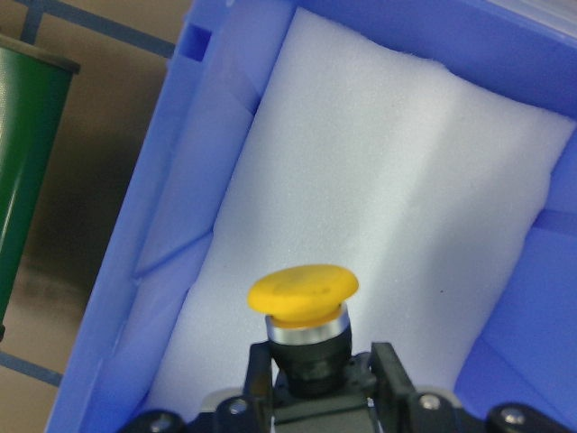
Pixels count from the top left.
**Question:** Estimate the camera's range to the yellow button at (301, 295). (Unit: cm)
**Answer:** 14.6 cm.

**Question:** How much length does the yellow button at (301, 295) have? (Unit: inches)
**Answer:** 1.6 in.

